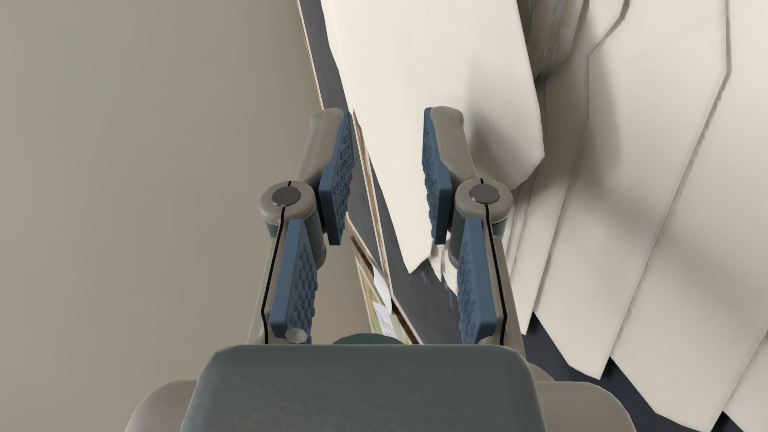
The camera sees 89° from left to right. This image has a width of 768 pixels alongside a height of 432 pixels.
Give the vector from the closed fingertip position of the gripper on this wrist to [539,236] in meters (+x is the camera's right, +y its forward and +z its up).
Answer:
(0.060, 0.019, -0.027)

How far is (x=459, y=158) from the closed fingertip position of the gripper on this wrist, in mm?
30

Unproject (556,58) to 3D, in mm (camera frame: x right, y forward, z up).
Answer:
(53, 119, 48)

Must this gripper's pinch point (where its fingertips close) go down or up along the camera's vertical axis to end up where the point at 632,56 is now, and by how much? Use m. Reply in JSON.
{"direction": "up", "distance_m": 0.021}

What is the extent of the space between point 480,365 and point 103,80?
2.492 feet

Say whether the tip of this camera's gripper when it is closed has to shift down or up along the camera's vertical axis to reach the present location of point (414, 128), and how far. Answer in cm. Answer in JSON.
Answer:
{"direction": "up", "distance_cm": 2.9}

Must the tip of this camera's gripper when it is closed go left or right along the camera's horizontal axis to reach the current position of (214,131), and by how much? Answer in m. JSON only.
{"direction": "left", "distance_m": 0.298}

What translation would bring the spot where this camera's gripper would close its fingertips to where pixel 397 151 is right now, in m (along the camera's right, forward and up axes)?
(0.008, 0.127, 0.024)

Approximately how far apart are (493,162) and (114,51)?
2.260 ft

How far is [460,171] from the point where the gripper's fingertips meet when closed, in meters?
0.033

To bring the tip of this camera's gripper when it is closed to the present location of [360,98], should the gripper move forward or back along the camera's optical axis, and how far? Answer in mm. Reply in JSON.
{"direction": "forward", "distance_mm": 185}

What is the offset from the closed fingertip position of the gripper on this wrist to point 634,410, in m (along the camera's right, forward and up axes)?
(0.087, 0.002, -0.088)

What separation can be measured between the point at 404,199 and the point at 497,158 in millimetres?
153

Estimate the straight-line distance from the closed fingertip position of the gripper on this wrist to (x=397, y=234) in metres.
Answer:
0.238

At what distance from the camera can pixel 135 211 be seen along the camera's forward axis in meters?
0.686

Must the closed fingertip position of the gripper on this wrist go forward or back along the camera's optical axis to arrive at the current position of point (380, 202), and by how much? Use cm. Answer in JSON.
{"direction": "forward", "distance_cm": 29.1}

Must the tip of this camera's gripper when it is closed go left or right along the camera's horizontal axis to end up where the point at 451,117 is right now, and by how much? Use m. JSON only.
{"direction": "right", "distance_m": 0.021}

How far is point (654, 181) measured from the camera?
10.1 cm

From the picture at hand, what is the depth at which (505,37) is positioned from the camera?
113mm

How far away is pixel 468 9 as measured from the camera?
0.408ft
